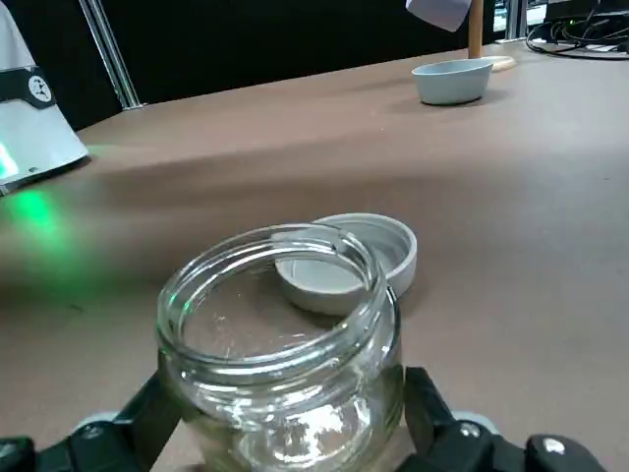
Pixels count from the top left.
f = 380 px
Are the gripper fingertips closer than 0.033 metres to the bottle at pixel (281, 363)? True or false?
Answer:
False.
